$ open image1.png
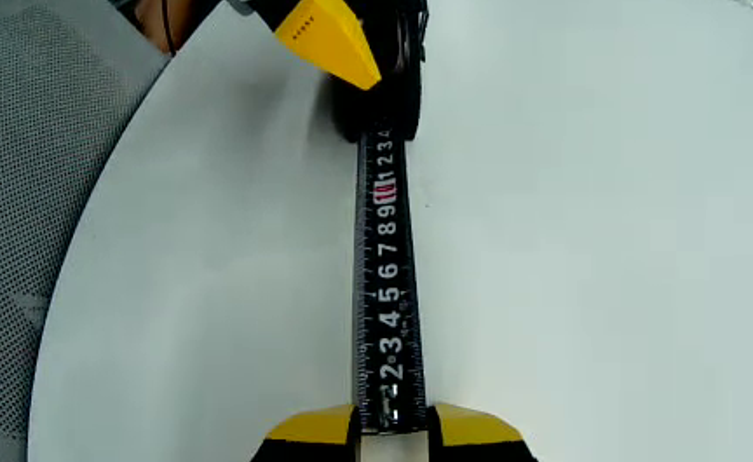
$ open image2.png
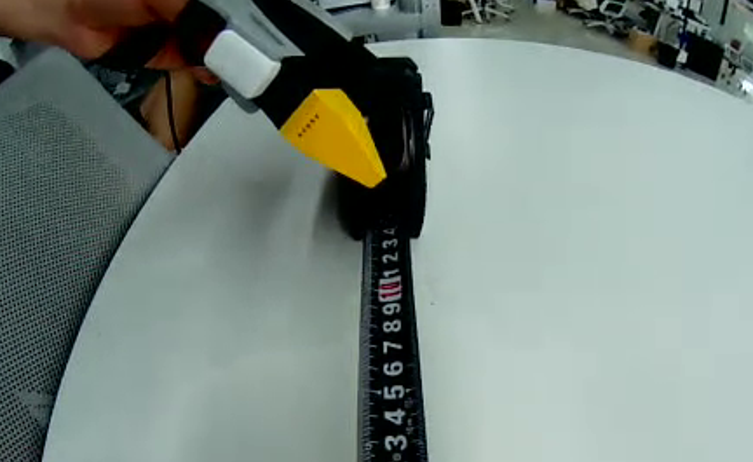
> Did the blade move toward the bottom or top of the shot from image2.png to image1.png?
top
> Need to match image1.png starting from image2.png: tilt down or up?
down
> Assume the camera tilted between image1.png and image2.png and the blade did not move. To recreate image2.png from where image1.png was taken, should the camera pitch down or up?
up
